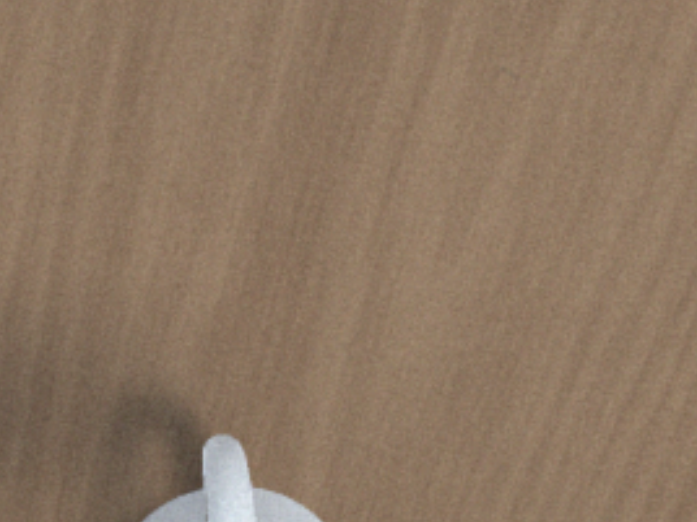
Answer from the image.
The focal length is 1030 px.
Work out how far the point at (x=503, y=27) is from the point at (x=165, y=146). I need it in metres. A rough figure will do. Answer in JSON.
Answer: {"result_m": 0.09}
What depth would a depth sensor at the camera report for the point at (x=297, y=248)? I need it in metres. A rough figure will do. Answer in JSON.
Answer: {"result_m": 0.27}
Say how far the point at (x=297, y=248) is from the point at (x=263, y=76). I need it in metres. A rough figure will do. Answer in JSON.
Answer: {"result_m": 0.04}
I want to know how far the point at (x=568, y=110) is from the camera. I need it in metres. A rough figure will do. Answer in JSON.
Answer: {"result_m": 0.28}
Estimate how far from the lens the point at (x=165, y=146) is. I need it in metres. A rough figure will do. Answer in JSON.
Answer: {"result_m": 0.26}
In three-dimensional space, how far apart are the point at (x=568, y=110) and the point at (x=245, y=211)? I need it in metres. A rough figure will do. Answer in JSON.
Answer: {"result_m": 0.08}
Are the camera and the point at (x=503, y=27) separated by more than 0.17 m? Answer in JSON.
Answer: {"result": true}
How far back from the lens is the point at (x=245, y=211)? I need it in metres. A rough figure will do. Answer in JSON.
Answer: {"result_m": 0.27}
